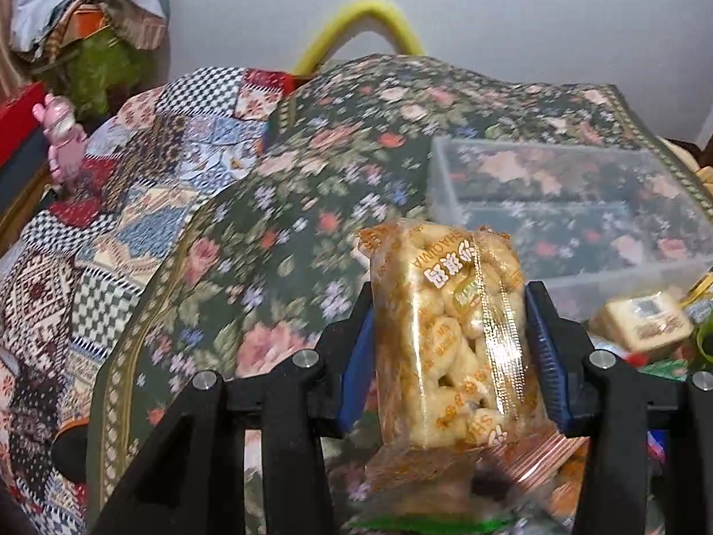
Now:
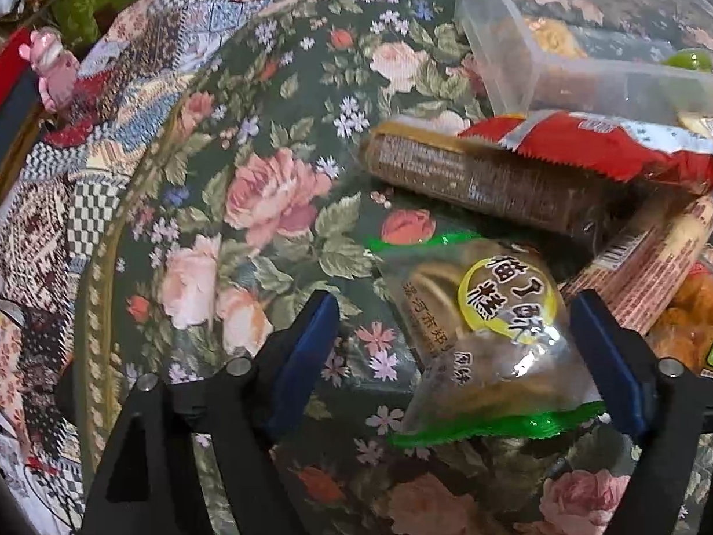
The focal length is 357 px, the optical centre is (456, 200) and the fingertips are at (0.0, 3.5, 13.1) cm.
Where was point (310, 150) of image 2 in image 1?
[303, 326]
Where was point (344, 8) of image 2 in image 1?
[332, 189]
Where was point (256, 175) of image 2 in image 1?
[261, 341]
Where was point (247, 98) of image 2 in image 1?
[249, 261]
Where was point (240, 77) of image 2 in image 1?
[243, 237]
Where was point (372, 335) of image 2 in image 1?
[349, 469]
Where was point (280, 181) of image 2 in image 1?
[279, 349]
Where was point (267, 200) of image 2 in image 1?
[270, 363]
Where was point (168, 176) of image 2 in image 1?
[181, 315]
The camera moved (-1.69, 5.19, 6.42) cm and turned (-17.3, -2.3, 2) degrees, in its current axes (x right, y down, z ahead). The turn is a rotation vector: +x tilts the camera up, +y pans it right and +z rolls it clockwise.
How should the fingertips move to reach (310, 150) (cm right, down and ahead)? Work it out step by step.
Same point in image 1: (303, 326)
Lens distortion: too large to triangulate
Depth by eye ≈ 19.6 cm
Right of the camera ≈ -8.6 cm
Down from the camera ≈ -2.9 cm
Offset = (right, down, depth) - fingertips = (-8.6, -2.9, 19.6) - (0.0, 3.5, 13.1) = (-8.6, -6.4, 6.5) cm
Between the fingers? no
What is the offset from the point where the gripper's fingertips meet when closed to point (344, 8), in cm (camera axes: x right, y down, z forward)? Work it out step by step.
Same point in image 1: (332, 189)
Lens distortion: too large to triangulate
Depth by eye ≈ 25.2 cm
Right of the camera ≈ -9.1 cm
Down from the camera ≈ -15.7 cm
Offset = (right, down, depth) - fingertips = (-9.1, -15.7, 25.2) - (0.0, 3.5, 13.1) = (-9.1, -19.2, 12.1) cm
Between the fingers? no
